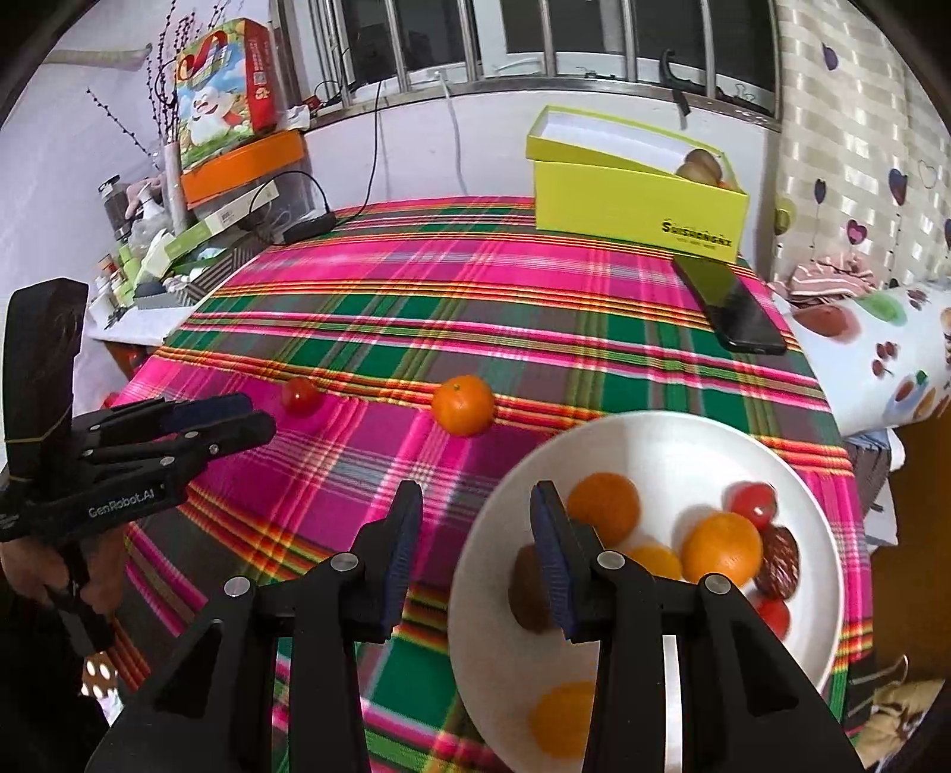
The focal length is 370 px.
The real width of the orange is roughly 3.6 cm.
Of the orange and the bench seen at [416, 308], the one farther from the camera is the bench.
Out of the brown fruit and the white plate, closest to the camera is the brown fruit.
